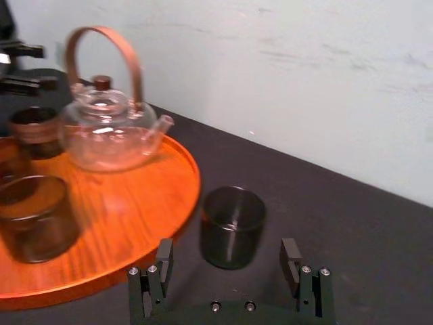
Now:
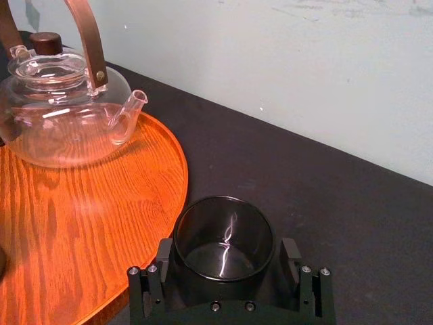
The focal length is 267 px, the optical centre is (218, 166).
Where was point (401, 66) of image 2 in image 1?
[349, 102]
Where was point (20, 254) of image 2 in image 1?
[85, 225]
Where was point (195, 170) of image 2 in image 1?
[203, 175]
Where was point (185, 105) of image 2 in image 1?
[192, 129]
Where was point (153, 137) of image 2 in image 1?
[170, 151]
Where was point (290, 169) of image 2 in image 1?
[274, 176]
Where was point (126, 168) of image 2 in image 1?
[152, 172]
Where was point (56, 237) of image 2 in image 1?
[106, 216]
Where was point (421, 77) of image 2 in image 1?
[362, 110]
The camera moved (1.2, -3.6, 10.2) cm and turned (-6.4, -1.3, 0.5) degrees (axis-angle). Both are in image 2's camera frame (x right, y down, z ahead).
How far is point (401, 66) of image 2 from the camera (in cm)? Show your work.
In image 1: (349, 102)
Lens distortion: small
With the camera's turn undone = (349, 102) rotated by (6.4, 1.3, -0.5) degrees = (361, 67)
Disparity in x = 361 - 401 = -40 px
Pixels from centre = 361 - 218 = 143 px
Depth = (focal length * move right - pixels from centre * move ahead) / disparity = (267 * 1.2 - 143 * 10.2) / (-40) = (320.4 - 1458.6) / (-40) = -1138.2 / (-40) = 28.5 cm
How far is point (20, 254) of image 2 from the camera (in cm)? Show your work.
In image 1: (85, 225)
Lens distortion: small
With the camera's turn undone = (85, 225) rotated by (6.4, 1.3, -0.5) degrees = (95, 195)
Disparity in x = 95 - 20 = 75 px
Pixels from centre = 95 - 218 = -123 px
Depth = (focal length * move right - pixels from centre * move ahead) / disparity = (267 * 1.2 - (-123) * 10.2) / 75 = (320.4 - (-1254.6)) / 75 = 1575 / 75 = 21.0 cm
